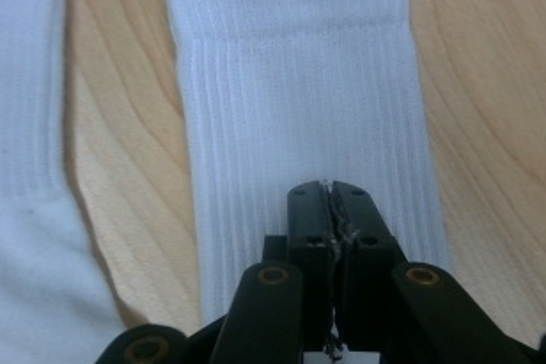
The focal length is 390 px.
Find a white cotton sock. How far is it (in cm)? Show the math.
Pixel: (298, 66)
Edges: (191, 153), (423, 127)
Span in the image = √((423 − 191)² + (153 − 127)²) = 233 px
True span ≈ 7.1 cm
Depth = focal length × true span ÷ span in the image = 390 × 7.1 ÷ 233 = 11.9 cm
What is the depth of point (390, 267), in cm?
7.5
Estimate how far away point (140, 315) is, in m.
0.11
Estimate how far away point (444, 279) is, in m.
0.07
